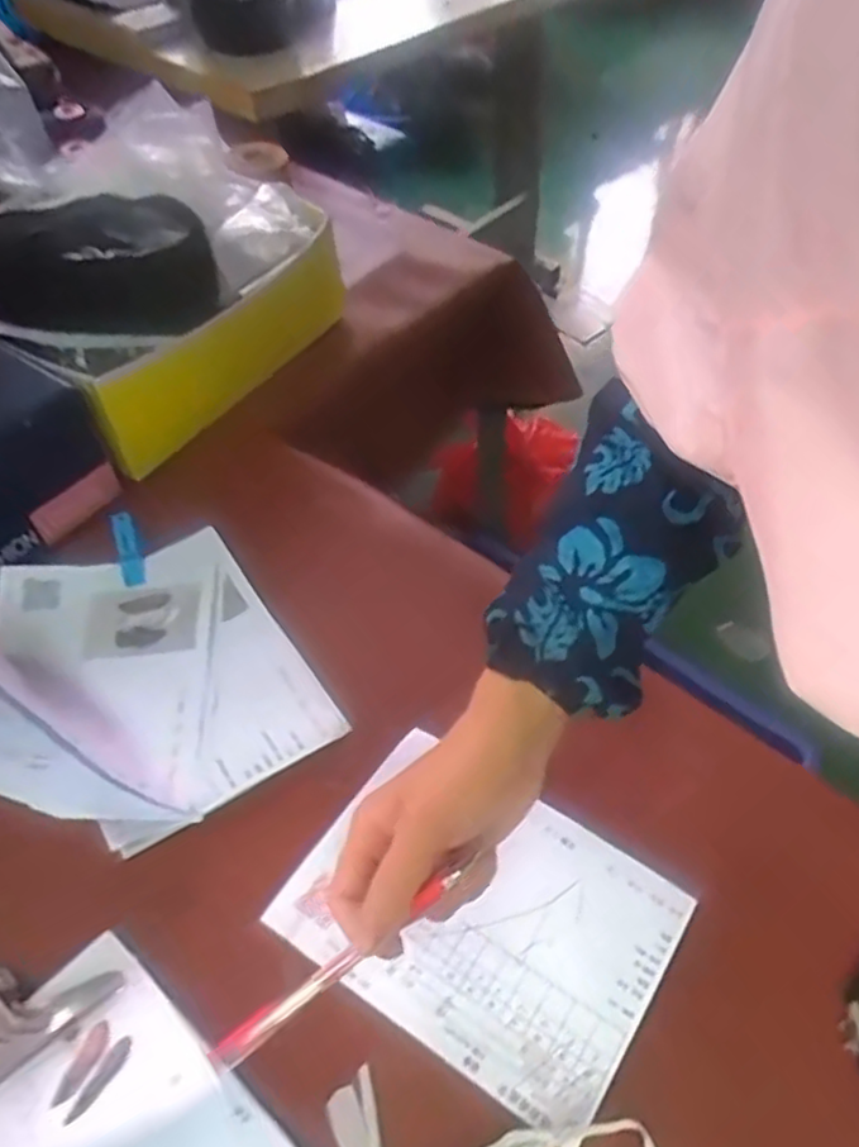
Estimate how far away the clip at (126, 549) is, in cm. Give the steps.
Edges: (122, 511), (137, 586)
Actual size ≈ 5.7 cm
Size in the image = sqrt((137 - 122)^2 + (586 - 511)^2) = 76 px
Focal length ≈ 820 px
Depth = focal length * actual size / size in the image = 820 * 5.7 / 76 = 61.5 cm
